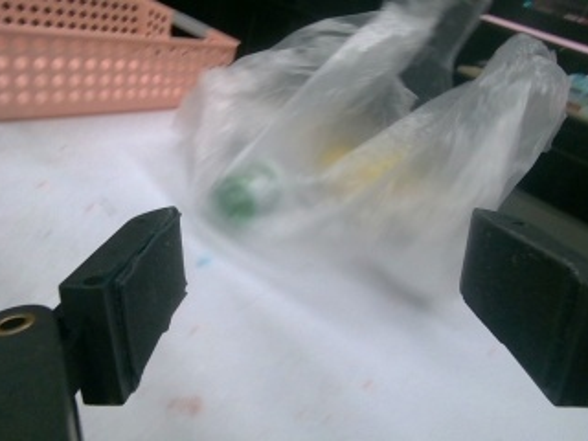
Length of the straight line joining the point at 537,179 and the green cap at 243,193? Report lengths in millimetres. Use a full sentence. Between the point at 537,179 and the green cap at 243,193, the distance is 1541 millimetres.
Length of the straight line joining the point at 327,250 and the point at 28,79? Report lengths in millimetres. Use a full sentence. Between the point at 327,250 and the point at 28,79, the distance is 301 millimetres.
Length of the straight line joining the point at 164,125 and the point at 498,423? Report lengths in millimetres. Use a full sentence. Between the point at 164,125 and the point at 498,423, the distance is 401 millimetres.
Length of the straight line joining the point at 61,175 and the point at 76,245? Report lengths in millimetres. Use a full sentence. Between the point at 61,175 and the point at 76,245, the distance is 89 millimetres.
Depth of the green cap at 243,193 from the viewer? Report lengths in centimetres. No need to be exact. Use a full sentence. The green cap at 243,193 sits 31 centimetres from the camera.
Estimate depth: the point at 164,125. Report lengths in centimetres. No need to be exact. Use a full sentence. From the viewpoint of this photo, the point at 164,125 is 44 centimetres away.
